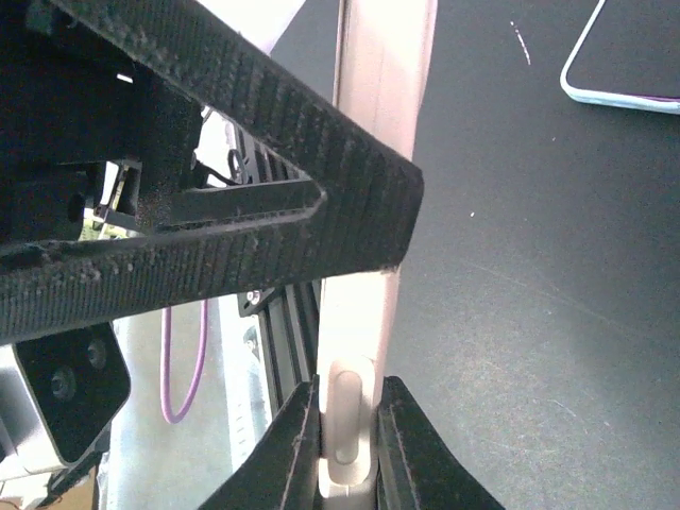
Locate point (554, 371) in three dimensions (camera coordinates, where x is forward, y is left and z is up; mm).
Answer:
(205, -108, -57)

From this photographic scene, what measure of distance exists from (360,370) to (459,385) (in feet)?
0.620

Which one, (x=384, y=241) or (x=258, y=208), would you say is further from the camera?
(x=258, y=208)

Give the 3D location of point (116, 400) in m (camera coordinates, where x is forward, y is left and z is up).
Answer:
(0.137, 0.073, -0.048)

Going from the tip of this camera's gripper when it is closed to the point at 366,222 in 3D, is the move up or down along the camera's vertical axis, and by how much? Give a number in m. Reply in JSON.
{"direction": "up", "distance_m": 0.038}

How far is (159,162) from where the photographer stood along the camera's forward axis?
13.4 centimetres

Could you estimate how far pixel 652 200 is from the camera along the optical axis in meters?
0.190

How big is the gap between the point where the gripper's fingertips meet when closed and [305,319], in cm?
27.0

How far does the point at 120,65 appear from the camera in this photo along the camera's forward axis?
0.348ft

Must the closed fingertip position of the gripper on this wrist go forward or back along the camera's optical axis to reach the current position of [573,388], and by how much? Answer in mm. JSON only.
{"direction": "forward", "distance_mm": 101}

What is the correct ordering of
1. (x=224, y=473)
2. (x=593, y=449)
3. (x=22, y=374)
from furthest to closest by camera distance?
(x=224, y=473)
(x=593, y=449)
(x=22, y=374)

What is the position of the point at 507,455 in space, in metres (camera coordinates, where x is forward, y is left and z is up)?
(0.212, -0.088, -0.102)

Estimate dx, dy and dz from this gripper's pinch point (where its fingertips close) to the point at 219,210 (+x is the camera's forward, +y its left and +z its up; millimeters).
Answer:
(45, 42, 49)

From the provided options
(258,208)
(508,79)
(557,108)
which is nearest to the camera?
(258,208)

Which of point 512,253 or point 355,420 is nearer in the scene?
point 355,420

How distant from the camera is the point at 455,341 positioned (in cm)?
25.0

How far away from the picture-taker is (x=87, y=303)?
0.056 metres

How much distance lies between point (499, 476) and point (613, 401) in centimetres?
6.9

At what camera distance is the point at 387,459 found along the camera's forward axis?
6.3cm

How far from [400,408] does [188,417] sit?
1.551 feet

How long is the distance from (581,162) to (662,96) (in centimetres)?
4.3

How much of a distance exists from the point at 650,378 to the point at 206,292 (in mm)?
197

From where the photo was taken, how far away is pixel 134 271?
0.057 m

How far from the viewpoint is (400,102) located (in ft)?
0.204

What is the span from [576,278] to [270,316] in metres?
0.274

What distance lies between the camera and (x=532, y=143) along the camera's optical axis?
0.242 meters

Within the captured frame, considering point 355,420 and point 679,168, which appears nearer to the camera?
point 355,420
